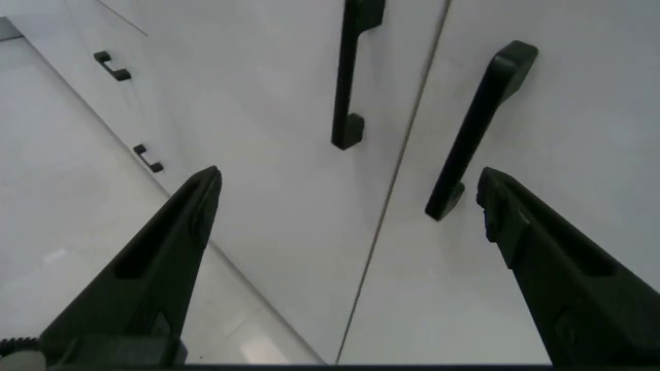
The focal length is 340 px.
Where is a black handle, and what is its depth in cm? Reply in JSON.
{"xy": [509, 65], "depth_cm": 12.2}
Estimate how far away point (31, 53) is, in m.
1.336
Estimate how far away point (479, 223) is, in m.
0.190
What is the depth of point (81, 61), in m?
0.805
